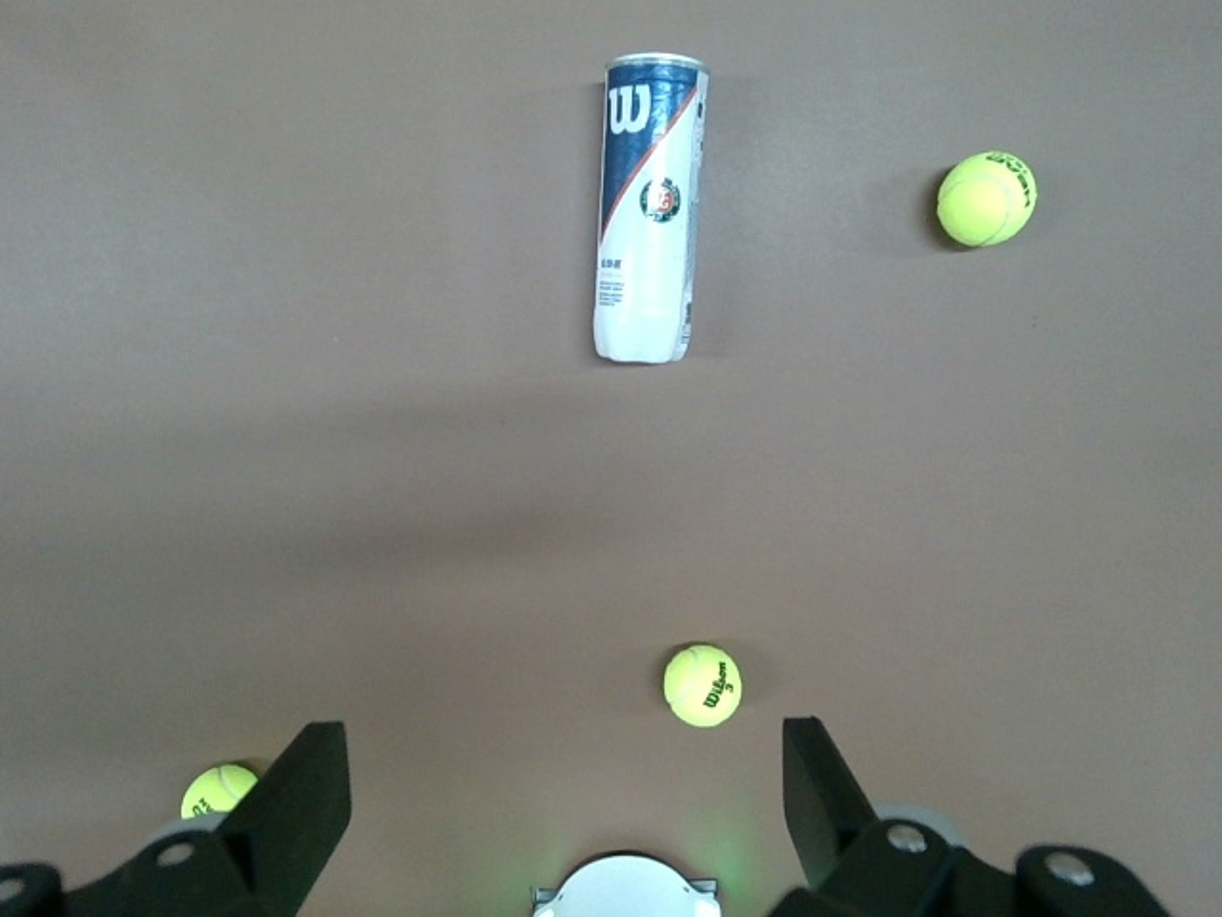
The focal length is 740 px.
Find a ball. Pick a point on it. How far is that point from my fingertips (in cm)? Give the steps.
Where the fingertips would meet: pixel (567, 730), depth ≈ 16.4 cm
Ball: pixel (986, 195), depth ≈ 52.3 cm
Ahead = object depth - fingertip depth = 52.3 - 16.4 = 35.9 cm
Right of the fingertips ≈ 27.5 cm
Down from the fingertips ≈ -24.9 cm
Straight-line distance = √(ahead² + right² + down²) = √(35.9² + 27.5² + (-24.9)²) = 51.6 cm
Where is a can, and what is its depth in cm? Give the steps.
Pixel: (655, 106)
Opposite edges: (639, 361), (658, 54)
Apparent span = √((658 - 639)² + (361 - 54)²) = 308 px
True span ≈ 20.9 cm
Depth = focal length · true span / apparent span = 740 · 20.9 / 308 = 50.2 cm
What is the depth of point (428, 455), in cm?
63.0
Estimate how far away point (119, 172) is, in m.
0.58
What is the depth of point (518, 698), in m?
0.69
